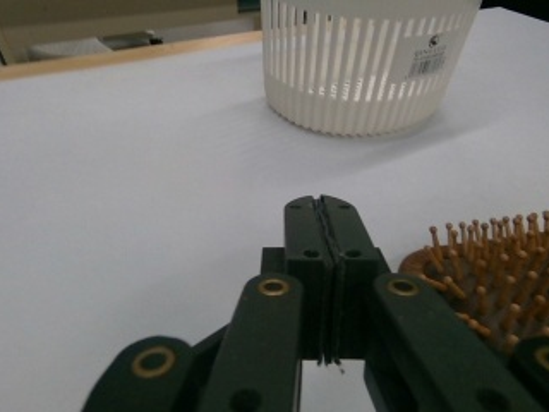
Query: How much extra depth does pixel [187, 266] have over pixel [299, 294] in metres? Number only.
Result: 0.112
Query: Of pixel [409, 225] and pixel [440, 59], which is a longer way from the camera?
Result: pixel [440, 59]
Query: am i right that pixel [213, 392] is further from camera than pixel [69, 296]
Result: No.
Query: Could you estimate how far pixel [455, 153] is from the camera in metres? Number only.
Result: 0.262
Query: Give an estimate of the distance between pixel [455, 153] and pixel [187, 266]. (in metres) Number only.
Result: 0.201
